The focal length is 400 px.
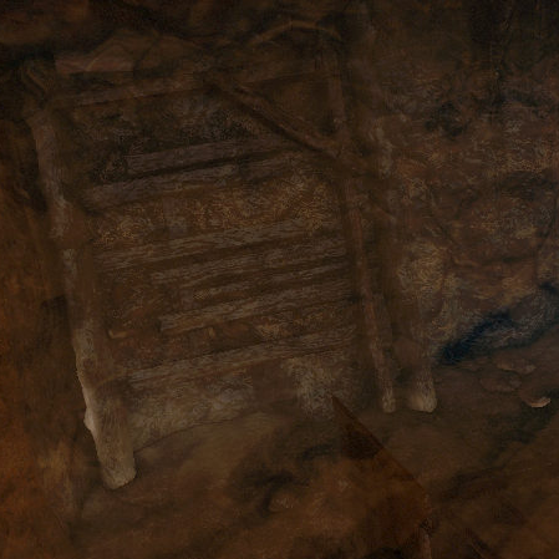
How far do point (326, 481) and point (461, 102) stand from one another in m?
4.52

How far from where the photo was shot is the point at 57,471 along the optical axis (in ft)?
11.5

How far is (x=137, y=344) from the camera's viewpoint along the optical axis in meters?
4.84

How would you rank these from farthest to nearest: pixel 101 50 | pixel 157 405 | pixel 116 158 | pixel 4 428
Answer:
pixel 157 405 → pixel 116 158 → pixel 101 50 → pixel 4 428

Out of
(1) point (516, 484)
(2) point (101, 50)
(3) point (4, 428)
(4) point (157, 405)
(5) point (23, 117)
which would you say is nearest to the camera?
(3) point (4, 428)

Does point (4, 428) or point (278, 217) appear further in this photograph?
point (278, 217)

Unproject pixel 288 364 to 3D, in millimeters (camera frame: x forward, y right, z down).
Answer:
(4711, 72, 956)

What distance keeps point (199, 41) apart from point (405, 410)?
4798 mm

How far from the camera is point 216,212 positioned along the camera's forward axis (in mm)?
4573

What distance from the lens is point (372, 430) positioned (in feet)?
14.4

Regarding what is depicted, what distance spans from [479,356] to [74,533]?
5.19 m

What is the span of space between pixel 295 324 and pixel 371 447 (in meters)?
2.35

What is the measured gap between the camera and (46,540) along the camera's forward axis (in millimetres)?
2186

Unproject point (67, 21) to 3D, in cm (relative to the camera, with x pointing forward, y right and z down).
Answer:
(336, -199, -242)

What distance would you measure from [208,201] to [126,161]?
3.38 feet

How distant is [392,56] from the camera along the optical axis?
494cm

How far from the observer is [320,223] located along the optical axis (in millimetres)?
5072

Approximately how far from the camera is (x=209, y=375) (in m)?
4.49

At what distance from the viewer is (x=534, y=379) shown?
528cm

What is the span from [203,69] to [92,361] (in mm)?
3668

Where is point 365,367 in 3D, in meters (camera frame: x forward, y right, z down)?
(5.13, 1.01, 1.06)

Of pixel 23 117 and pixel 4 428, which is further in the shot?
pixel 23 117
